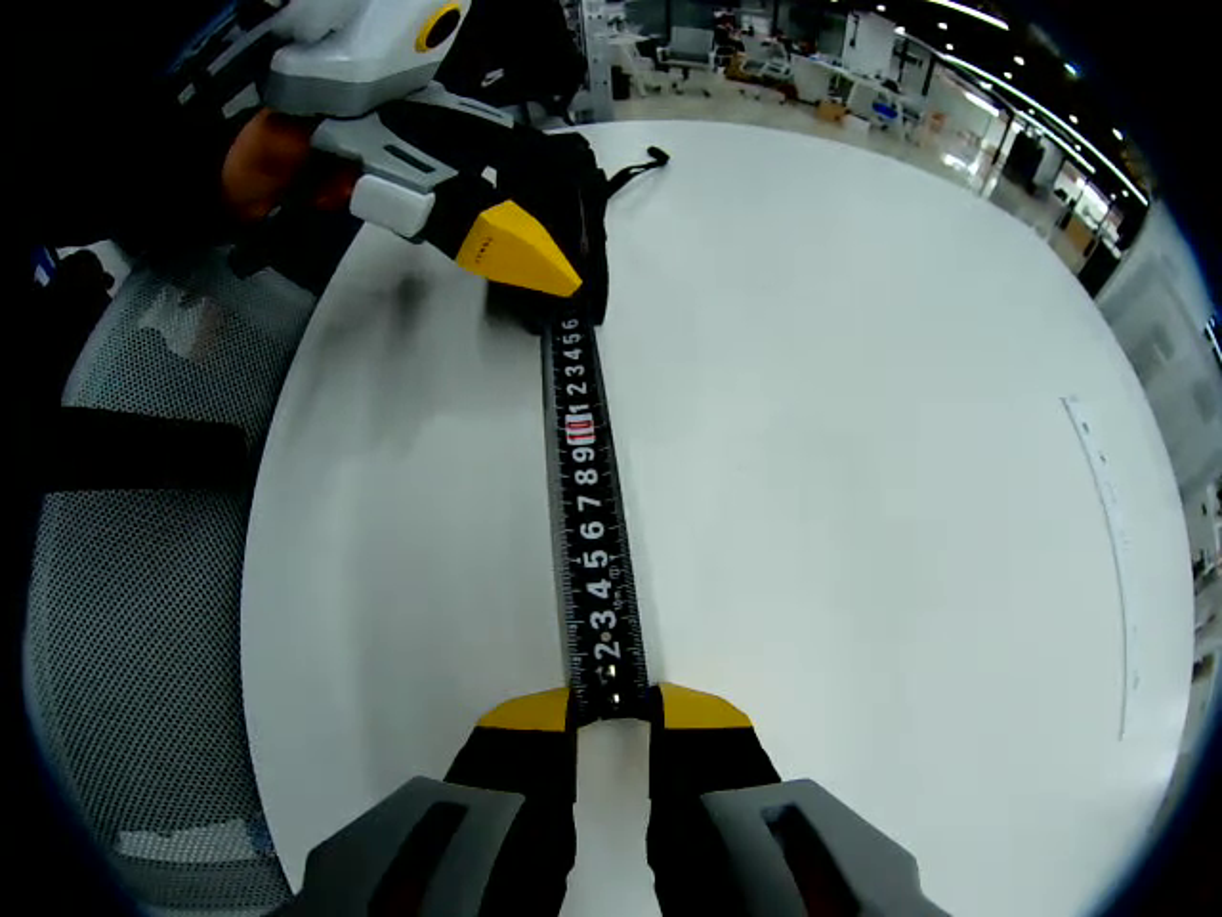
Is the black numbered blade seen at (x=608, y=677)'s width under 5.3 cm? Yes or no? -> yes
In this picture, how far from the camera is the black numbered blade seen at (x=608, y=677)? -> 10.7 cm
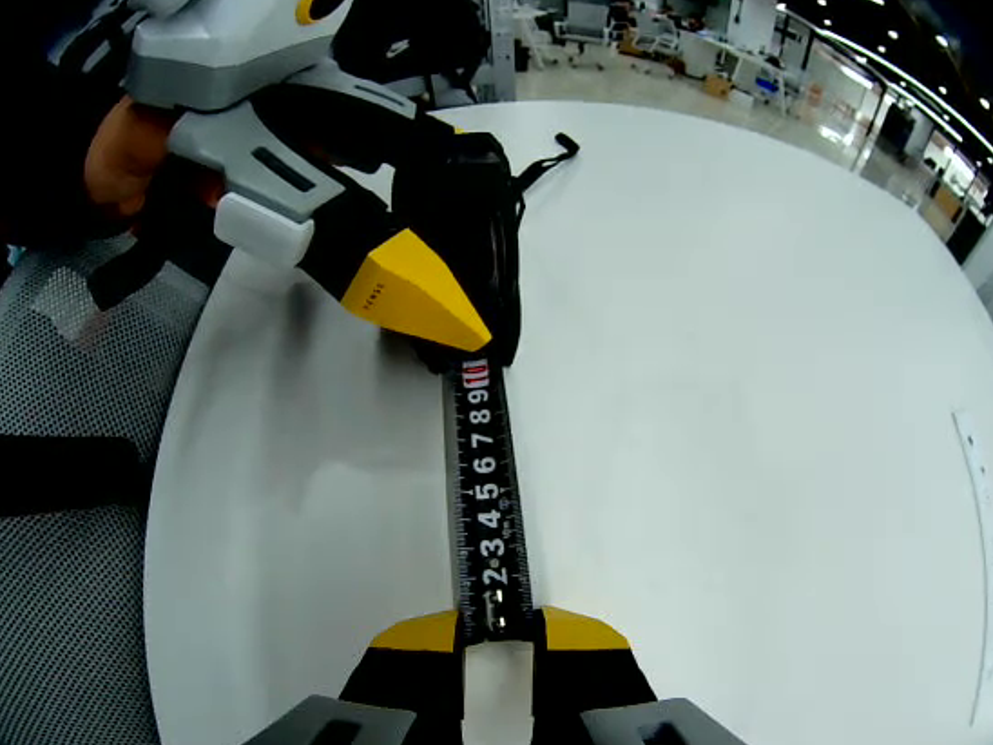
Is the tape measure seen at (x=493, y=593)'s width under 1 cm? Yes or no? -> no
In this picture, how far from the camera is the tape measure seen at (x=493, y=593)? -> 11.0 cm
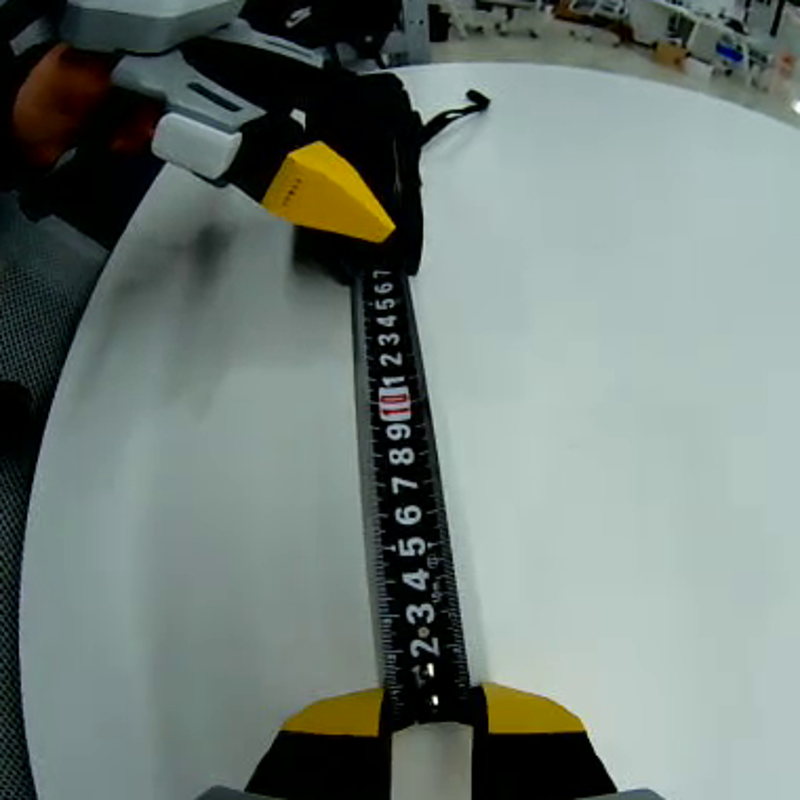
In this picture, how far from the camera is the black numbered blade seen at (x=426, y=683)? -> 10.7 cm
